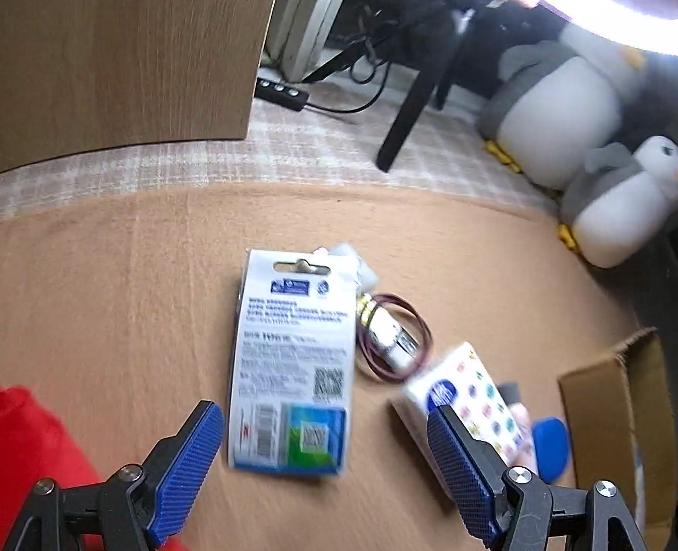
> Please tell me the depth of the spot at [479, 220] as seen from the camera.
I'd estimate 28.7 cm.
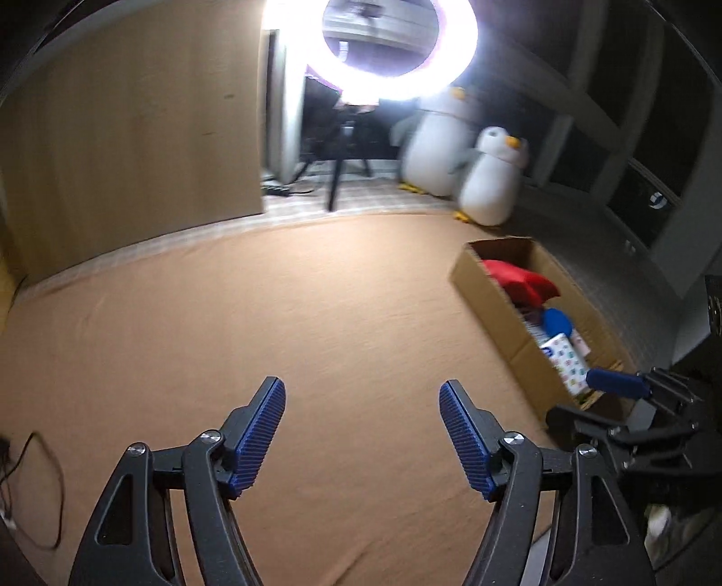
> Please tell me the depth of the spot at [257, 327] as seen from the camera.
I'd estimate 29.8 cm.
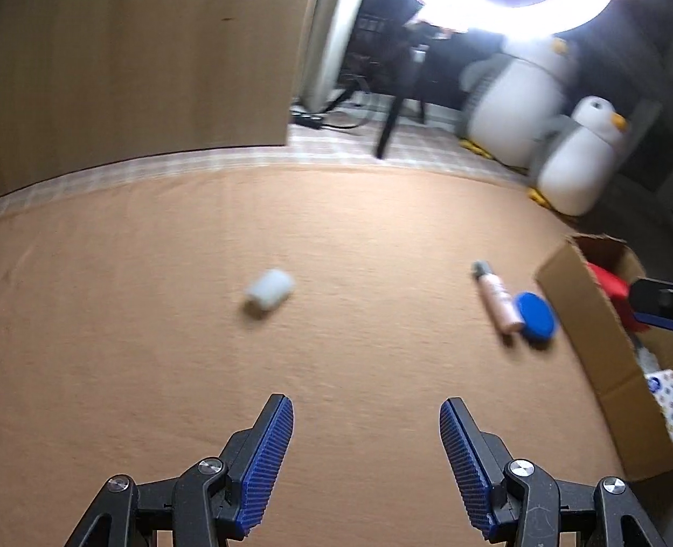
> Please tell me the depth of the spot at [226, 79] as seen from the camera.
I'd estimate 30.1 cm.
